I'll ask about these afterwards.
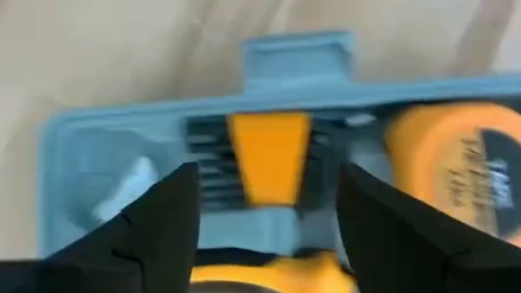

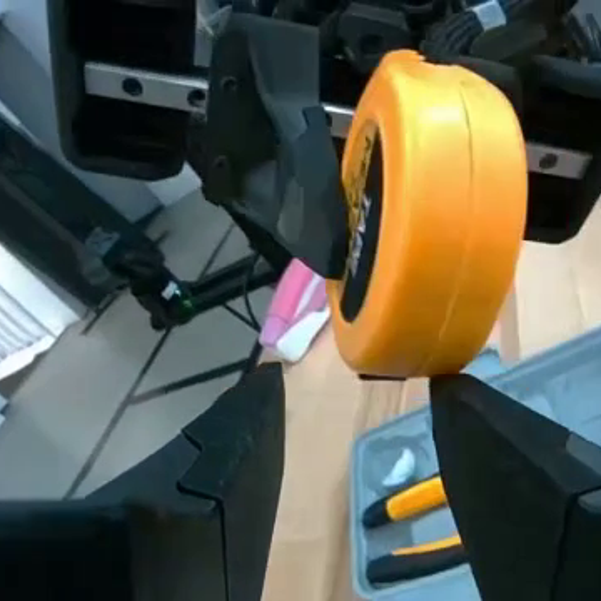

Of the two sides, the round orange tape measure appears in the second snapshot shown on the right.
